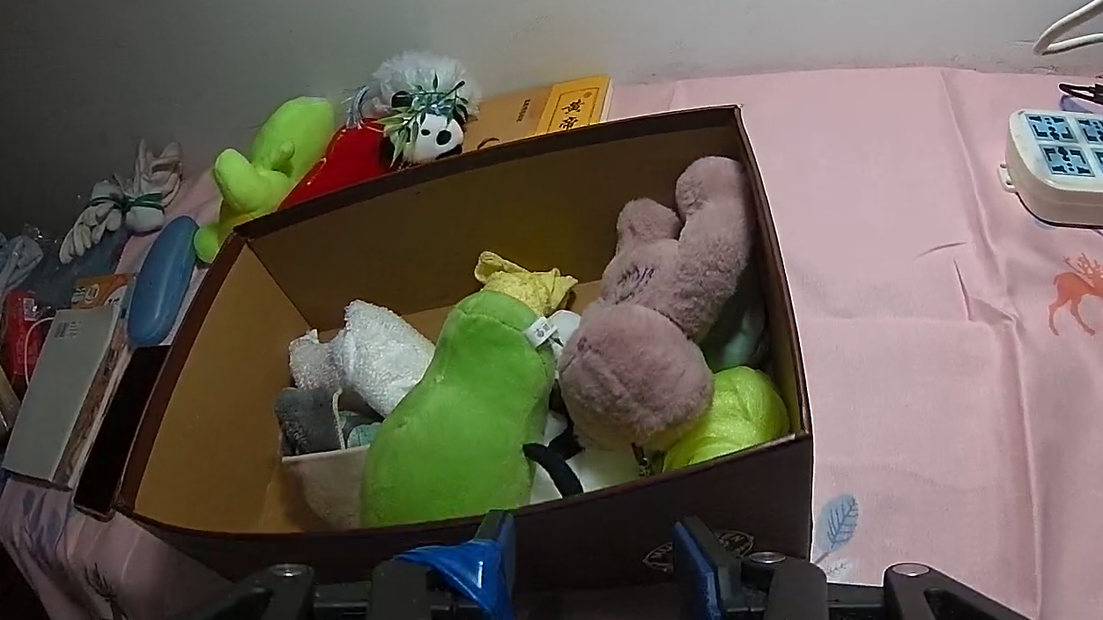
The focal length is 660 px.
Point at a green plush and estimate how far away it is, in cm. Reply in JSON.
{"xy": [460, 420], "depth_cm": 28.1}
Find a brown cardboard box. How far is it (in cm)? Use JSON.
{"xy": [689, 489], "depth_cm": 20.9}
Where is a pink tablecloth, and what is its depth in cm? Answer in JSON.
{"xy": [997, 411], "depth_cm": 29.7}
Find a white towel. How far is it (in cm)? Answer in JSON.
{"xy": [364, 358], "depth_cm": 34.8}
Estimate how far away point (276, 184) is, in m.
0.56
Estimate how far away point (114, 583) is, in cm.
40.2
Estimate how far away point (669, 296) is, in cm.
29.1
